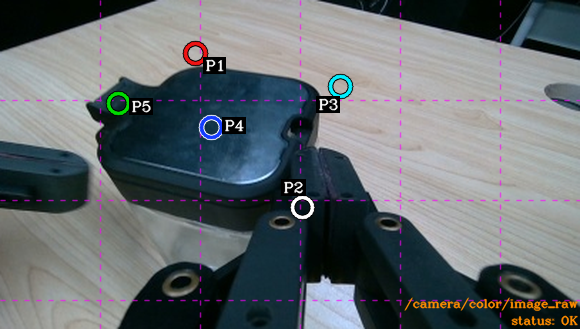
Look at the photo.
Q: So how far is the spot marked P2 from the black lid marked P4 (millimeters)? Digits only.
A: 56
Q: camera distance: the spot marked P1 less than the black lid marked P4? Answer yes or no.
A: No.
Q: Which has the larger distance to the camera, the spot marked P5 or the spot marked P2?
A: spot marked P5
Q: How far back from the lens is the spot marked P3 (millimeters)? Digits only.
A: 299
